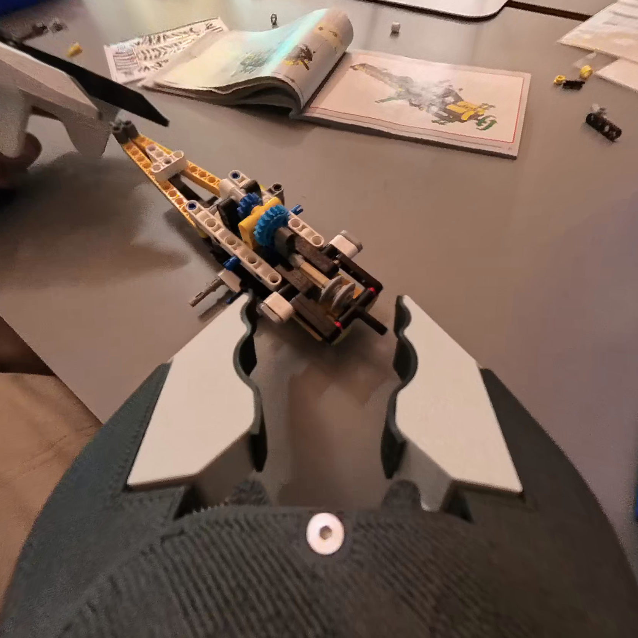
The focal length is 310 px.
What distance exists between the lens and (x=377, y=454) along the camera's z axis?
0.15 metres

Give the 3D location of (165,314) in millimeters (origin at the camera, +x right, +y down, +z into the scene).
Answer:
(-96, -3, 197)

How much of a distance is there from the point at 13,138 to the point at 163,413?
8.97 inches

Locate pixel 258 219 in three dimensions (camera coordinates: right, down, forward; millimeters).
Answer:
(-28, -47, 146)

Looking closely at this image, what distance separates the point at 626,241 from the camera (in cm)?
19.5

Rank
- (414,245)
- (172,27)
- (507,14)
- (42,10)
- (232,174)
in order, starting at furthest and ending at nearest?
(42,10), (172,27), (507,14), (414,245), (232,174)

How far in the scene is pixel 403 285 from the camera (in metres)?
0.19

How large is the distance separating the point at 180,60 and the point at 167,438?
16.97 inches

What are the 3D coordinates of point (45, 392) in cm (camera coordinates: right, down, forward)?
(-17.9, 4.8, 20.7)

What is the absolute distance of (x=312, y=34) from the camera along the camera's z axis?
0.28m

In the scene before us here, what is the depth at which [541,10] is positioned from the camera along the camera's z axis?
1.178ft

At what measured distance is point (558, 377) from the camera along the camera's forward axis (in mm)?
158

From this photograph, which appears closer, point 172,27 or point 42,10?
point 172,27

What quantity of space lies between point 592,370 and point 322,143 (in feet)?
0.83

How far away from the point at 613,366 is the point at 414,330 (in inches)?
5.39

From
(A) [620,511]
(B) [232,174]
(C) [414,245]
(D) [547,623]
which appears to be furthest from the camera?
(C) [414,245]

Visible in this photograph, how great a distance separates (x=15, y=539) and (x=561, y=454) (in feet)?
0.82

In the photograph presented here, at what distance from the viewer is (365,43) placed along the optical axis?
1.123 feet

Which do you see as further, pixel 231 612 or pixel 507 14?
pixel 507 14

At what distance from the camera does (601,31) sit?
0.32m

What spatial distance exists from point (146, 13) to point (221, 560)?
0.61m

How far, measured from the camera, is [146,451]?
0.07 metres
